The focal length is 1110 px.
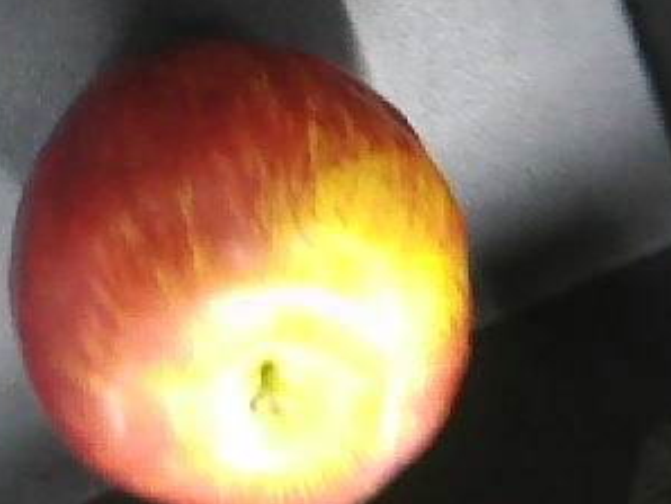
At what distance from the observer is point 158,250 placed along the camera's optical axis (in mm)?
144

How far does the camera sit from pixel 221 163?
0.147m

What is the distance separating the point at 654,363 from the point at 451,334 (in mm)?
69

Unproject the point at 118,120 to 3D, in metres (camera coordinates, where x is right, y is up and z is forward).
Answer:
(-0.030, 0.018, 0.154)

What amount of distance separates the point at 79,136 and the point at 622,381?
0.114 m

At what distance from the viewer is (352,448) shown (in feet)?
0.517

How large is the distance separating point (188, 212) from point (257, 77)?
2.4 cm

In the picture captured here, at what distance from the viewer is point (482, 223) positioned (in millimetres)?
229

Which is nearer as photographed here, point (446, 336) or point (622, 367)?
point (446, 336)

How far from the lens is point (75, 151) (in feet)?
0.513

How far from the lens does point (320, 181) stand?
14.8 cm

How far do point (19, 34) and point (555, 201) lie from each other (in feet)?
0.358

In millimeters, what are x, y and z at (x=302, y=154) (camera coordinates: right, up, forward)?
(-4, 13, 149)

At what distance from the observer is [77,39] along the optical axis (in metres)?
0.202

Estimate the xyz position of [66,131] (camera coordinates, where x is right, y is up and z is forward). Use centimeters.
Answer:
(-4.0, 1.8, 16.3)

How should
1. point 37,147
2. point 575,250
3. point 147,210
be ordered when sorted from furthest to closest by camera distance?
point 575,250
point 37,147
point 147,210

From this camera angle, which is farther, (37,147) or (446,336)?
(37,147)

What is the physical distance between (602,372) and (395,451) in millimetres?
70

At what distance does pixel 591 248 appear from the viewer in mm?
235

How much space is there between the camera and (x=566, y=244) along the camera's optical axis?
233mm

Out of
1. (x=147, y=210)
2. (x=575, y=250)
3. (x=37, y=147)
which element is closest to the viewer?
(x=147, y=210)

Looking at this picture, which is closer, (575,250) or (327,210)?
(327,210)

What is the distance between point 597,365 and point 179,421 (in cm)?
10.0
